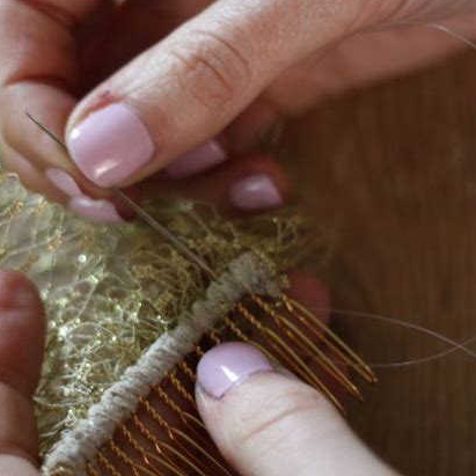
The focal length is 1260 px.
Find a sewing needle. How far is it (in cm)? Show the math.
Position in the image: (139, 211)
Edge pixels: (26, 114), (215, 276)
Size in pixels = sqrt((215 - 26)^2 + (276 - 114)^2) = 249 px
Real size: about 5.6 cm
Distance from the camera = focal length * real size / size in pixels = 1260 * 5.6 / 249 = 28.3 cm
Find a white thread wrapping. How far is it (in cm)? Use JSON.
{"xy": [154, 370], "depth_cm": 27.0}
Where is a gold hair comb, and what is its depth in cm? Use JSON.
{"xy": [166, 426], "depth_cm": 27.0}
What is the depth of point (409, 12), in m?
0.30
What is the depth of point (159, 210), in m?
0.29
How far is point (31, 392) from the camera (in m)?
0.27
